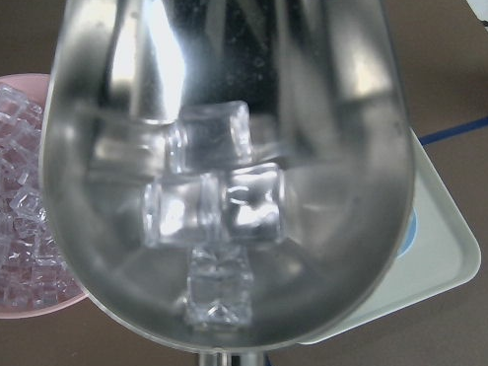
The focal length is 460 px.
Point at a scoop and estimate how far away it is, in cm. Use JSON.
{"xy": [150, 57], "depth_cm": 14.9}
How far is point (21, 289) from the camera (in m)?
0.36
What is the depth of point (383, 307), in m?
0.42
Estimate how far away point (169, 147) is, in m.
0.15
